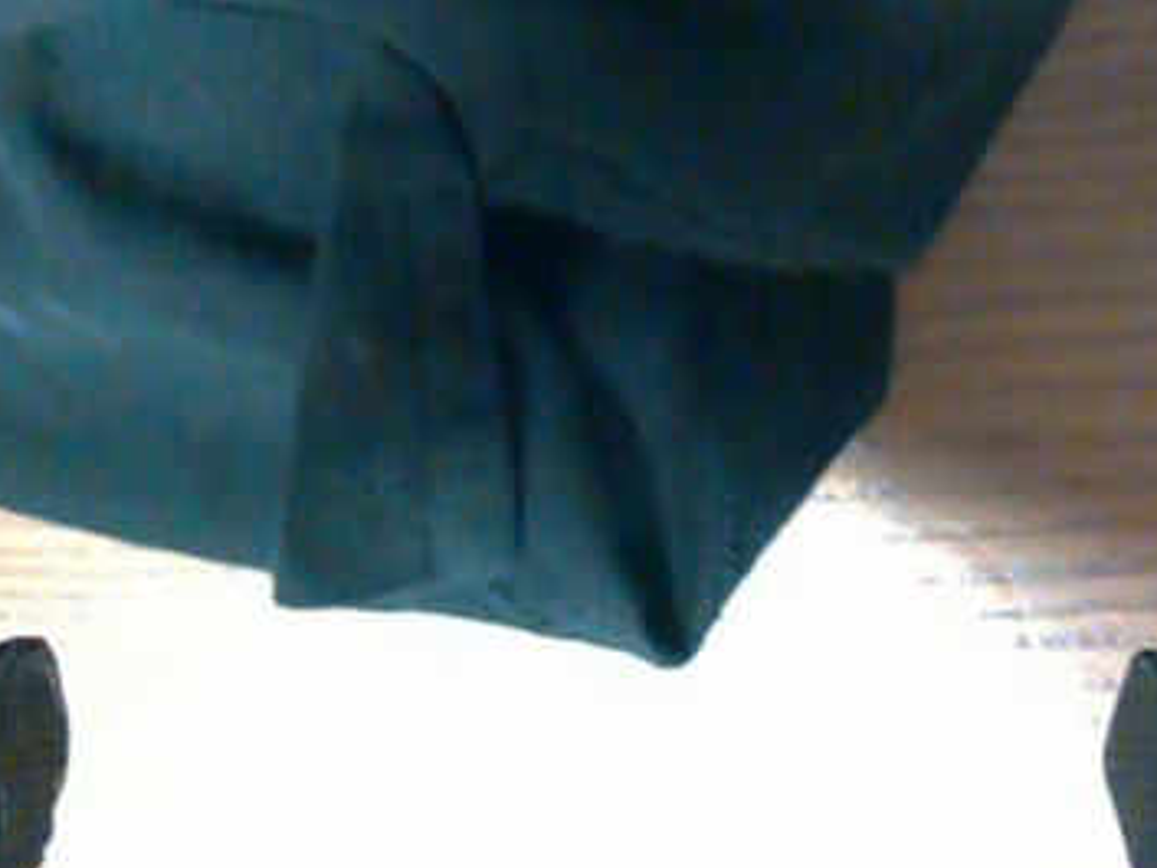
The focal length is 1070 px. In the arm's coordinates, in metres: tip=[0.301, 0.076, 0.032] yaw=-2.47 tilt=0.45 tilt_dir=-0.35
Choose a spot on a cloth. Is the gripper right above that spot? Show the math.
Cloth: pixel (260, 155)
Where the gripper would land: (651, 623)
Error right in the image ≈ -0.054 m
Error up in the image ≈ 0.057 m
Image right, in the arm's axes = (cos(yaw), sin(yaw)) = (cos(-2.47), sin(-2.47)) = (-0.783, -0.622)
Image up, in the arm's axes = (-sin(yaw), cos(yaw)) = (0.622, -0.783)
Move = error right · image right + error up · image up = -0.054 · (-0.783, -0.622) + 0.057 · (0.622, -0.783) = (0.078, -0.011) m
New position = tip + move = (0.301, 0.076) + (0.078, -0.011) = (0.379, 0.065) m
Length of the move = √(0.078² + (-0.011)²) = 0.079 m
Lined up (within 0.02 m)? 0.079 ≥ 0.02, so no
